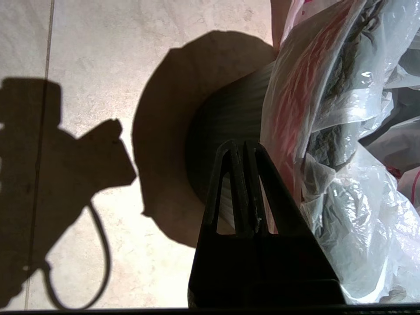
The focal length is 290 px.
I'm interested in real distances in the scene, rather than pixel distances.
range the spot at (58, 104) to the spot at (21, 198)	11.3 centimeters
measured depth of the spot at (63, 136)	33.1 centimeters
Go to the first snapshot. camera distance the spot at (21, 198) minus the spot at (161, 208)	-5.7 centimeters
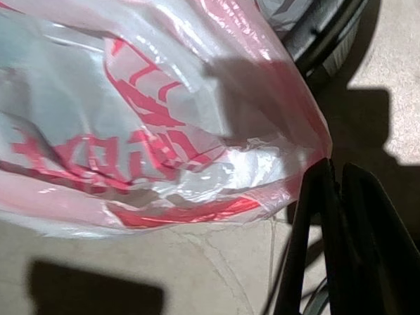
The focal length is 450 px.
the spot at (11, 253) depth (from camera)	50.9 centimeters
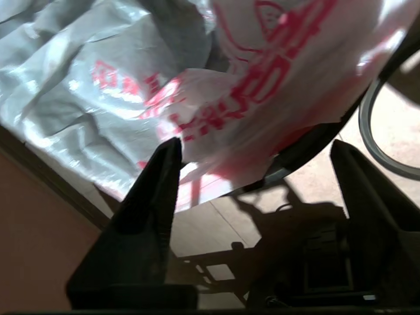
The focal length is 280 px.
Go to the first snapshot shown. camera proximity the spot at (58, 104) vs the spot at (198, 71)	the spot at (58, 104)
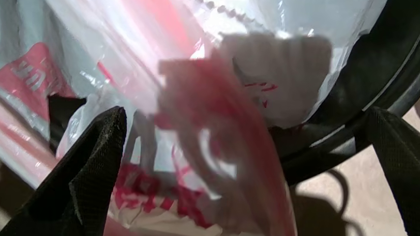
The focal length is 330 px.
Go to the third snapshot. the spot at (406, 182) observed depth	44.6 centimeters
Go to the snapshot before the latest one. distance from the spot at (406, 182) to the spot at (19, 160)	76.5 centimeters
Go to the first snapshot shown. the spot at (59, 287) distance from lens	33.9 centimeters
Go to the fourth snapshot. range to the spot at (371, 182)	39.7 centimeters
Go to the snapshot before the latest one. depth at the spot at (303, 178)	51.3 centimeters
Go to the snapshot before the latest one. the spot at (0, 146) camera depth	62.9 centimeters
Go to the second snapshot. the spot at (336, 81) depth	39.9 centimeters
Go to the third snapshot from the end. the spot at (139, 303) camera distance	47.2 centimeters
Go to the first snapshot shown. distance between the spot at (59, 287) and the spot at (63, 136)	18.1 centimeters
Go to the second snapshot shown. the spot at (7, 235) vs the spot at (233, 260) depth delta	7.0 centimeters
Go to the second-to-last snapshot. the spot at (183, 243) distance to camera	75.0 centimeters
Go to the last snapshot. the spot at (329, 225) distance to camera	40.5 centimeters
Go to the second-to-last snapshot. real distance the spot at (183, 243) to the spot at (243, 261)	16.4 centimeters
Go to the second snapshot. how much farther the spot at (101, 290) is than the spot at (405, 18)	11.0 centimeters
